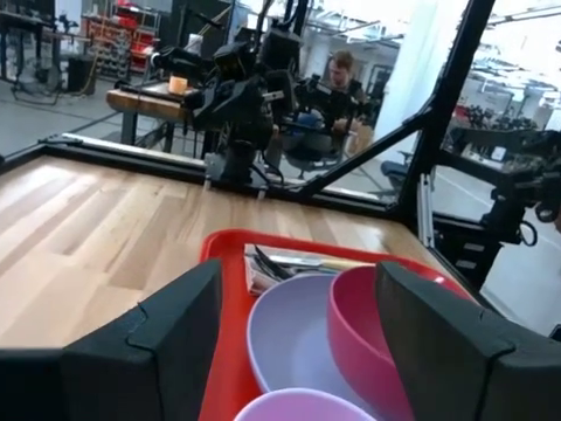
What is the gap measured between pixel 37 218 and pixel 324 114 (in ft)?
5.93

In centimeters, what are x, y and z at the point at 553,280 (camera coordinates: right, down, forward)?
(218.0, 55.6, 305.2)

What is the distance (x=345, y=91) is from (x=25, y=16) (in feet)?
13.44

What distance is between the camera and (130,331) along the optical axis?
6.4 centimetres

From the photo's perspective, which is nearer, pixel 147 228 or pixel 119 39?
pixel 147 228

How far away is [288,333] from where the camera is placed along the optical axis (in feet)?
1.20

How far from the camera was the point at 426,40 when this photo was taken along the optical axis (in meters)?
4.05

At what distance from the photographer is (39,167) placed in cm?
64.0

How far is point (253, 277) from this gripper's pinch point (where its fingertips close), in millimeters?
333

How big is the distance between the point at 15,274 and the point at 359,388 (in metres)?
0.34

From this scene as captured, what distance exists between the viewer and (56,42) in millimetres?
4283

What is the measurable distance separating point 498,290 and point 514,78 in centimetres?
288.4

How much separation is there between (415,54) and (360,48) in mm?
640

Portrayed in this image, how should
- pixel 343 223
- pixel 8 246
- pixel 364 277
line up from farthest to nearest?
pixel 343 223 → pixel 8 246 → pixel 364 277

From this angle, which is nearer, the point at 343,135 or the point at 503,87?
the point at 343,135

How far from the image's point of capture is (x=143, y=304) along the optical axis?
75 millimetres

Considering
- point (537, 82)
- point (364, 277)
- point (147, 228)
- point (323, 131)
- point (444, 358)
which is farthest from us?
point (537, 82)

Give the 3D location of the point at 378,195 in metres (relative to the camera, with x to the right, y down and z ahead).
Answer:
(0.222, -0.033, 0.870)

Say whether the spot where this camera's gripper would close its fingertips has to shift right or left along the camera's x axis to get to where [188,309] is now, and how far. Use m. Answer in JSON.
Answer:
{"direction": "left", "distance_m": 0.025}

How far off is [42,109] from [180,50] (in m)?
3.35

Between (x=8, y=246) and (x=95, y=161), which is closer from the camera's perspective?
(x=8, y=246)

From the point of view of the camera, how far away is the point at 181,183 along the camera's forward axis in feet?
2.41

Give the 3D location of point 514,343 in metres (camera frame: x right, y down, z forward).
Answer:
(0.038, 0.022, 0.062)

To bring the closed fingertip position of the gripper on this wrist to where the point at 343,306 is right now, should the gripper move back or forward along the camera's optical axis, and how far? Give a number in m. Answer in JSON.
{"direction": "forward", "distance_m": 0.226}

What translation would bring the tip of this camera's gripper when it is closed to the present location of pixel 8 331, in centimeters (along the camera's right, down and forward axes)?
(-23.1, 8.0, 19.1)

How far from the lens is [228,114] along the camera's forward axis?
1.895 ft

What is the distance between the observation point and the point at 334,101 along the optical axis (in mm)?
2033
